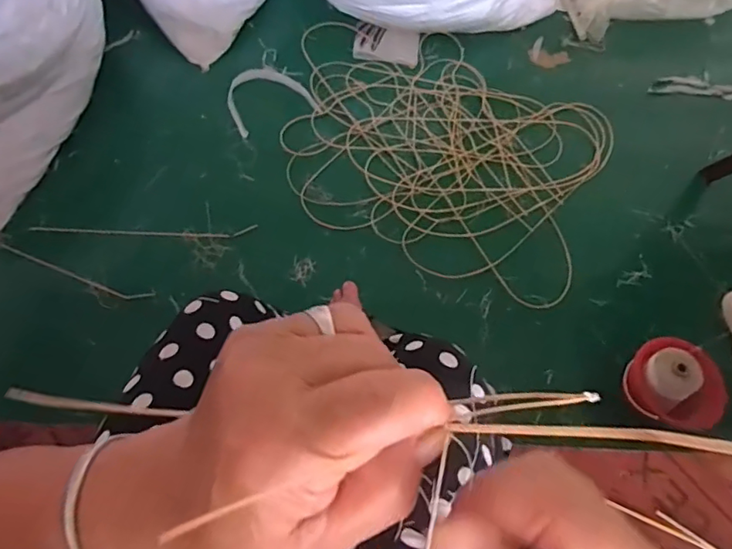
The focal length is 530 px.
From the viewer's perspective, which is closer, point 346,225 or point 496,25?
point 346,225

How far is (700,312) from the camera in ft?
4.530

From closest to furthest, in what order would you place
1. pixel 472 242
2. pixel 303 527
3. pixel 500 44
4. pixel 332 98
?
pixel 303 527
pixel 472 242
pixel 332 98
pixel 500 44

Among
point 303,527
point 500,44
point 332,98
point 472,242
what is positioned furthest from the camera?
point 500,44

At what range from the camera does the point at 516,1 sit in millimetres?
1661

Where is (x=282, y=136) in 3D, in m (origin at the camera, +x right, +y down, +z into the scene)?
(-0.245, -0.412, 1.535)

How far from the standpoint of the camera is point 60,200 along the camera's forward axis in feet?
4.807

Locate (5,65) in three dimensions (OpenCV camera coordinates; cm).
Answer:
(-86.3, -50.3, 121.7)

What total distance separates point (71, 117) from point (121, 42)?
38.1 cm

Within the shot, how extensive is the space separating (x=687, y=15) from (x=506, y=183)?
40.46 inches

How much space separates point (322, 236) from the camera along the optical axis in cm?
146.1

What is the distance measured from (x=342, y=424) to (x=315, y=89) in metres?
1.575

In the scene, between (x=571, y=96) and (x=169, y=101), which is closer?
(x=169, y=101)

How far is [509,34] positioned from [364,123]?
655 mm

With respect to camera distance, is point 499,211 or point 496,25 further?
point 496,25

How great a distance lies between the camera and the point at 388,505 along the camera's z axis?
6.90 inches

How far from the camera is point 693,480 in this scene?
1.986 ft

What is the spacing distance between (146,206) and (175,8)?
0.627 m

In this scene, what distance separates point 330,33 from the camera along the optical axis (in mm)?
1712

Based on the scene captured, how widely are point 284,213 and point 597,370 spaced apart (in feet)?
2.916

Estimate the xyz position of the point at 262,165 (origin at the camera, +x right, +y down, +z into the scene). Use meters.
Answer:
(-0.298, -0.319, 1.513)

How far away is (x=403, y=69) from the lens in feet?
5.429

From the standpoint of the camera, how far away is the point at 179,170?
59.49 inches
